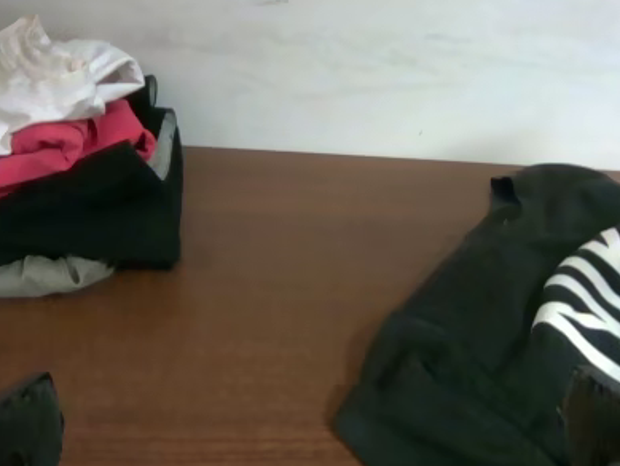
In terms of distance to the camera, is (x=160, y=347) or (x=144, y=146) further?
(x=144, y=146)

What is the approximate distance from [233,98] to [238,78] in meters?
0.023

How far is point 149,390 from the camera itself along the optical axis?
0.309 meters

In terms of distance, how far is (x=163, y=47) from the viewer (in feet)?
1.832

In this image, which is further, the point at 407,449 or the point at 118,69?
the point at 118,69

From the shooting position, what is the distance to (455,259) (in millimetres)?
441

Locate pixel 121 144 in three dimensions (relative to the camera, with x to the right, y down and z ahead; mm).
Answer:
(-151, -71, 414)

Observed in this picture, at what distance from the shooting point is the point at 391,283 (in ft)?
1.359

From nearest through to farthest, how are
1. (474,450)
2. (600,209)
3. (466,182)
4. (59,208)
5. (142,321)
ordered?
(474,450) < (142,321) < (59,208) < (600,209) < (466,182)

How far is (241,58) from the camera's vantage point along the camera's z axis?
565 millimetres

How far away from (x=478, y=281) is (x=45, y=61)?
0.403 m

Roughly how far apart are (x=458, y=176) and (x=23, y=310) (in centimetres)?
45.3

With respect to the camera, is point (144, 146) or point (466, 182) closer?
point (144, 146)

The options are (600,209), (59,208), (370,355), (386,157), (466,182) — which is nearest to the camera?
(370,355)

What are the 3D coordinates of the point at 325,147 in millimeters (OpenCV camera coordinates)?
(19, -103, 621)

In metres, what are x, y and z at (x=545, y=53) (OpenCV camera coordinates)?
(0.262, -0.199, 0.562)

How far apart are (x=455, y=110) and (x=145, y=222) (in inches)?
14.93

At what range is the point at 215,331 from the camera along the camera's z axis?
1.165ft

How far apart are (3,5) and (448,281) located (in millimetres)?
528

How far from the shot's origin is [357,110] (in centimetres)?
59.7

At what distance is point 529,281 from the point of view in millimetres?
415

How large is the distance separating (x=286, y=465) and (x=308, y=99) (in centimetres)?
41.8

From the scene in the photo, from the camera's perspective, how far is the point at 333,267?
428 millimetres
